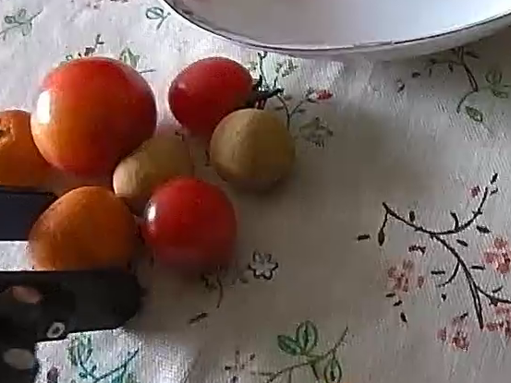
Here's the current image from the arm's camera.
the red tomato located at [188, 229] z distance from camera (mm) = 191
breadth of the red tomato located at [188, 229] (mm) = 27
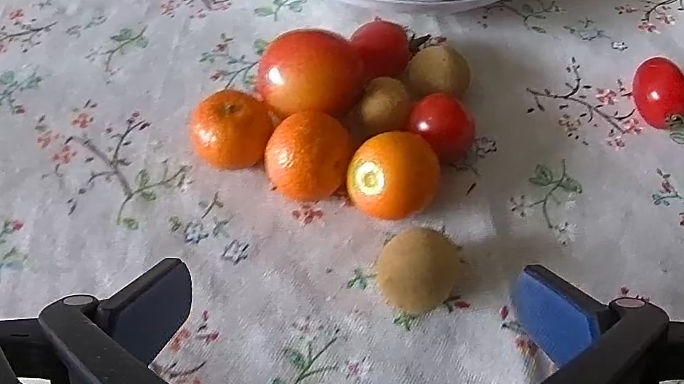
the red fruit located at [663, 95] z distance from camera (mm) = 212
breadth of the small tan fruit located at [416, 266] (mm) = 27
